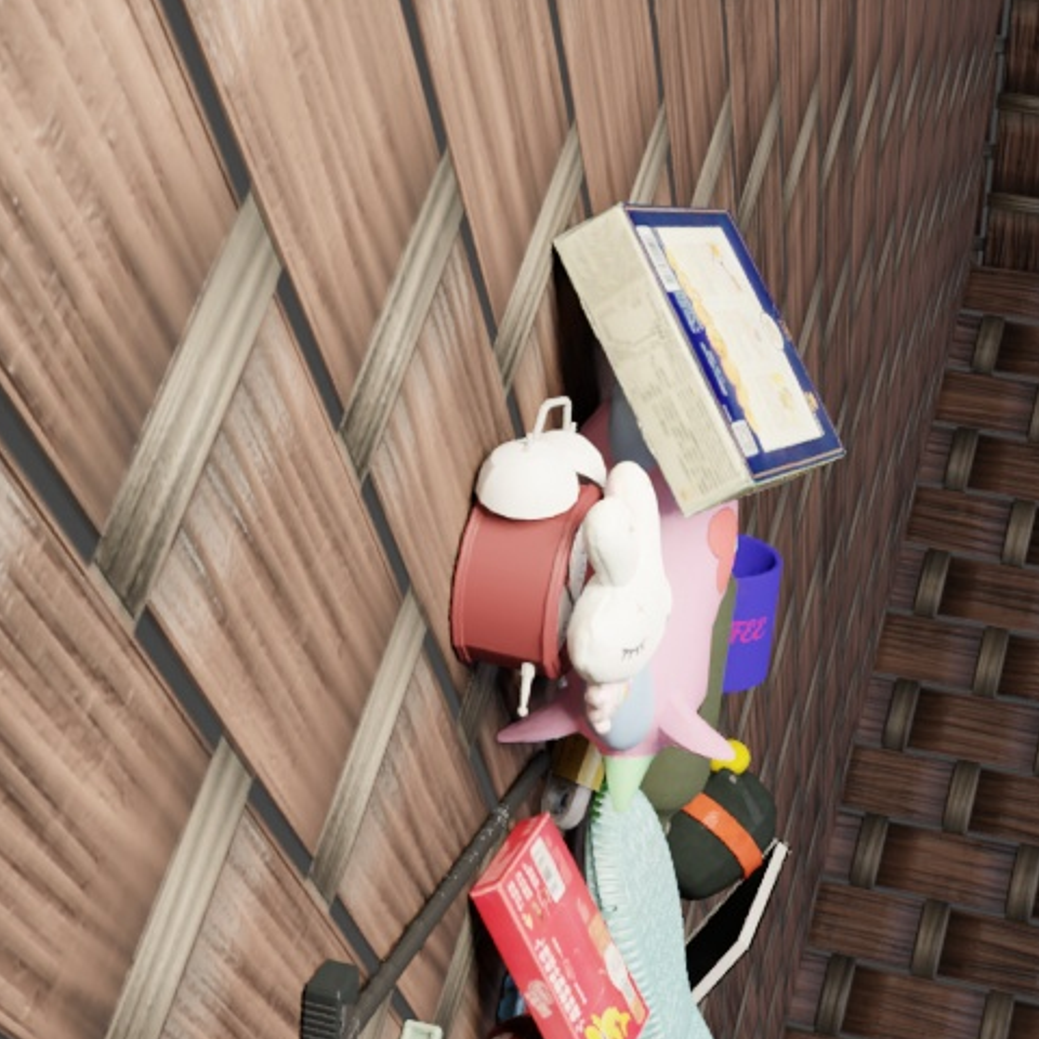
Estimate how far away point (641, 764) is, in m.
1.208
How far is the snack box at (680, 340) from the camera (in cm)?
96.7
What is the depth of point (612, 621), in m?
0.956
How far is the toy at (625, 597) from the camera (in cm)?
89.6
